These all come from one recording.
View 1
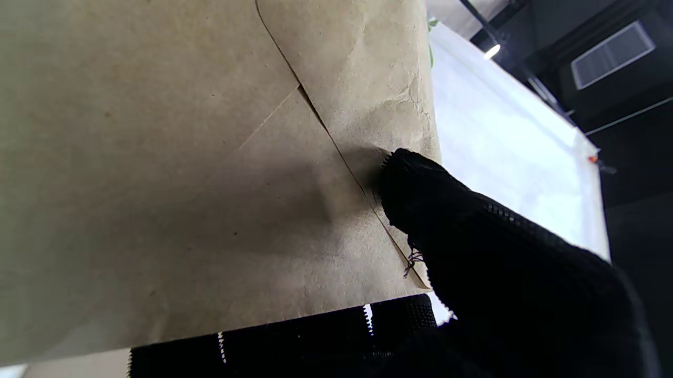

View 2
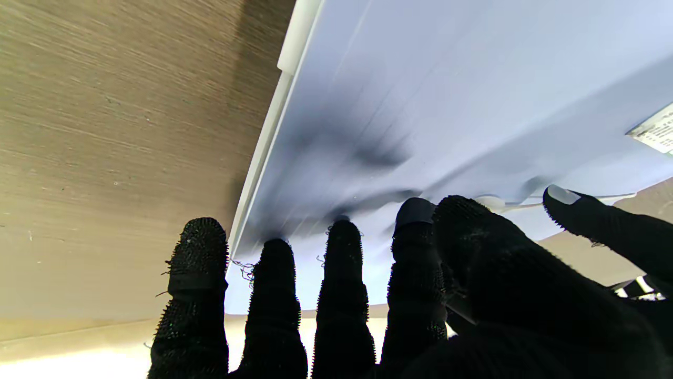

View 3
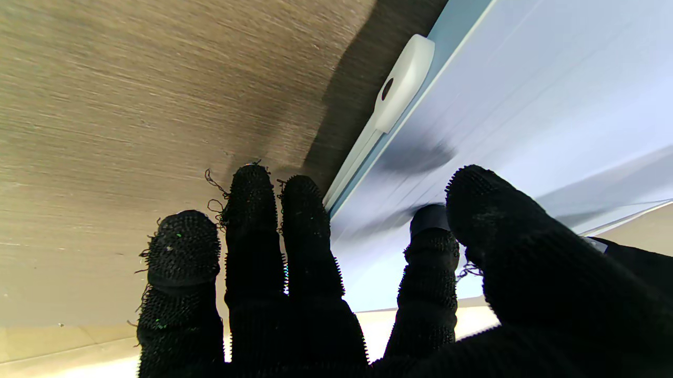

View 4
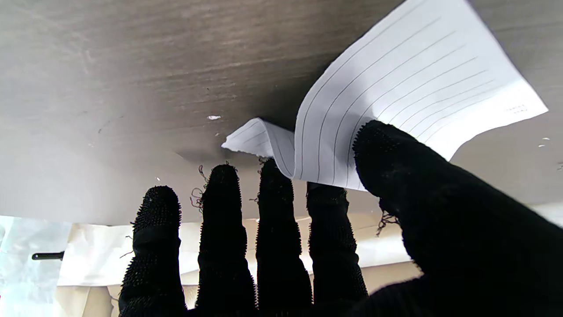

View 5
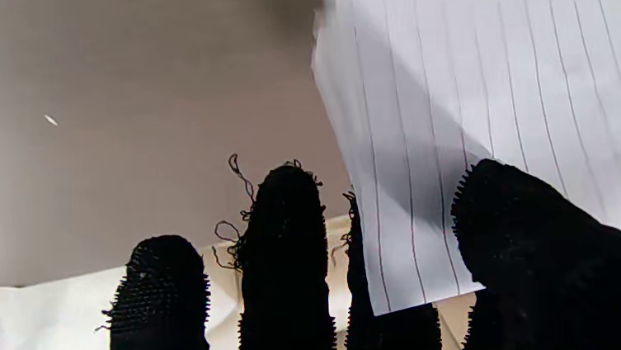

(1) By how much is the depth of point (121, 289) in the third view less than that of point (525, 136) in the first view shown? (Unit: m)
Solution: 0.63 meters
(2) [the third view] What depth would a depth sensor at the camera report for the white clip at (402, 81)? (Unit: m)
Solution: roughly 0.09 meters
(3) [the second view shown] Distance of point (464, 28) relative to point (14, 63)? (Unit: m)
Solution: roughly 0.14 meters
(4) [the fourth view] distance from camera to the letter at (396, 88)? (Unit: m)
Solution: roughly 0.08 meters
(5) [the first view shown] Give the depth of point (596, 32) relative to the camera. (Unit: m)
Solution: roughly 2.76 meters
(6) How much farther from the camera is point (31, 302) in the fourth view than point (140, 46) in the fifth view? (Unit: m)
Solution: 1.56 meters
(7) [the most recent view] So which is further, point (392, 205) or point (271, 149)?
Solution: point (271, 149)
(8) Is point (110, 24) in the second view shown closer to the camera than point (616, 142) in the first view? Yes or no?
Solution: yes
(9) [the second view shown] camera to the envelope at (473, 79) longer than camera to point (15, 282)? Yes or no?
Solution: no
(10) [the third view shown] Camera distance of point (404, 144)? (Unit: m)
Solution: roughly 0.10 meters
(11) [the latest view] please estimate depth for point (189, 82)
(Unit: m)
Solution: roughly 0.21 meters
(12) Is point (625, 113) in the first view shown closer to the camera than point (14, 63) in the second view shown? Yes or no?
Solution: no
